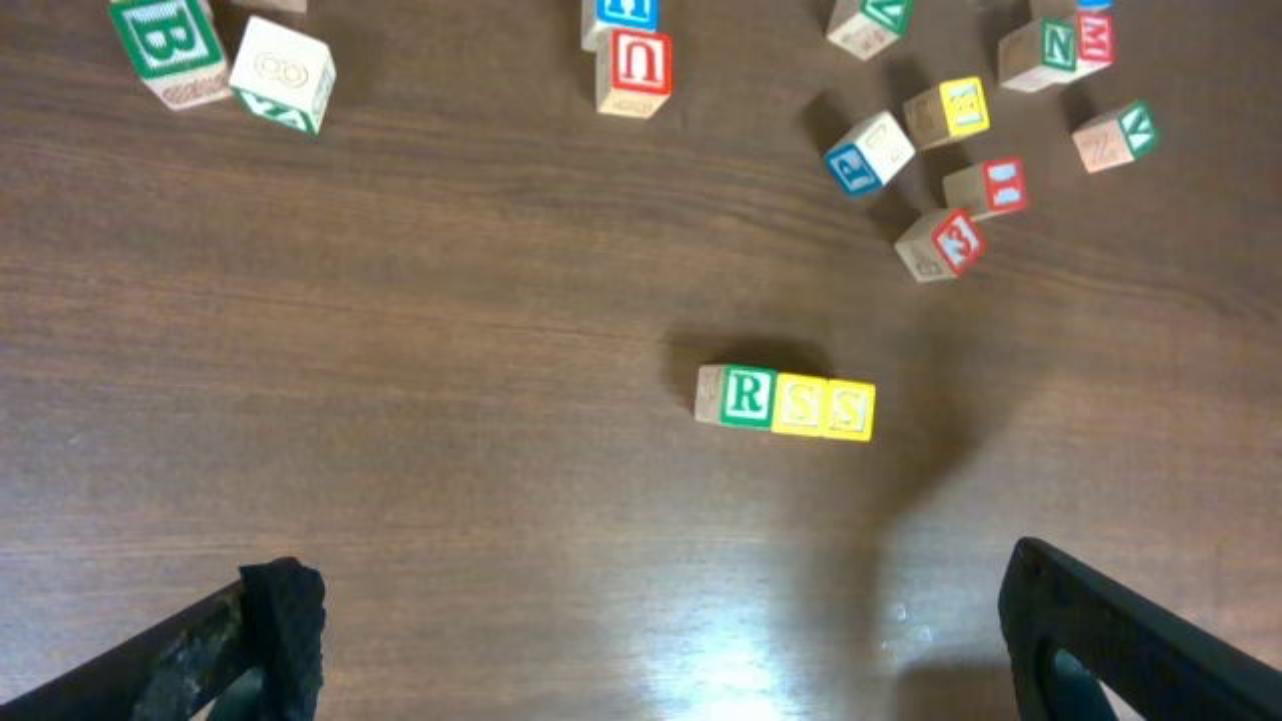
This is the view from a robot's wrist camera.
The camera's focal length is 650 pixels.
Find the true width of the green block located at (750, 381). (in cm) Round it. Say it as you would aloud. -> three centimetres
